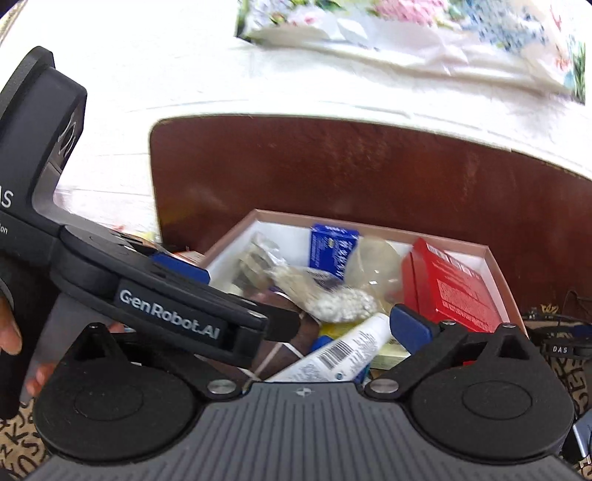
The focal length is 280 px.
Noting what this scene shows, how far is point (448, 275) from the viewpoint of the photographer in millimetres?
237

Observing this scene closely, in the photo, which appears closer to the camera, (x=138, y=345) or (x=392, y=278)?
(x=138, y=345)

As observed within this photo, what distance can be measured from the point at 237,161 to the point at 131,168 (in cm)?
22.9

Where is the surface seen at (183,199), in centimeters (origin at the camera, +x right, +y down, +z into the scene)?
(-18.3, -6.4, 38.9)

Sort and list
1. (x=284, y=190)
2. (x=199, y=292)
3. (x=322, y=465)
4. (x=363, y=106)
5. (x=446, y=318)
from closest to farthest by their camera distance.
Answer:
(x=322, y=465) < (x=199, y=292) < (x=446, y=318) < (x=363, y=106) < (x=284, y=190)

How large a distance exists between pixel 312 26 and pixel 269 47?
7.5 centimetres

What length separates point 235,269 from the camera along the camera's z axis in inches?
10.63

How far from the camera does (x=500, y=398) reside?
0.043 m

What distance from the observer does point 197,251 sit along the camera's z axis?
0.425 meters

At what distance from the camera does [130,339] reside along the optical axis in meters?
0.074

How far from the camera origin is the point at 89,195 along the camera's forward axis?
46.4 centimetres

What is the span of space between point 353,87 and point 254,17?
142mm

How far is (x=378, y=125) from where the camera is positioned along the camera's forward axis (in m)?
0.281

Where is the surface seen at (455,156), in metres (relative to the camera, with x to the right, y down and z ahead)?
(0.171, -0.097, 0.270)

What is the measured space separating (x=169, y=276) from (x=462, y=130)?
0.337m

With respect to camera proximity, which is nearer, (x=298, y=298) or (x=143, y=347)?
(x=143, y=347)

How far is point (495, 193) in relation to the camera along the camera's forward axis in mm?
271

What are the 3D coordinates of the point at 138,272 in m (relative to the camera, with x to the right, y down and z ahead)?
(-0.052, 0.010, 0.076)

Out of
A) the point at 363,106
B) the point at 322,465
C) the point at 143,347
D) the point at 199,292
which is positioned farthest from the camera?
the point at 363,106

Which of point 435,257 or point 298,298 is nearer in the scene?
point 298,298

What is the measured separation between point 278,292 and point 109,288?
0.612 ft

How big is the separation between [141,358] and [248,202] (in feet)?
0.999

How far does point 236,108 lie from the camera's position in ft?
1.072
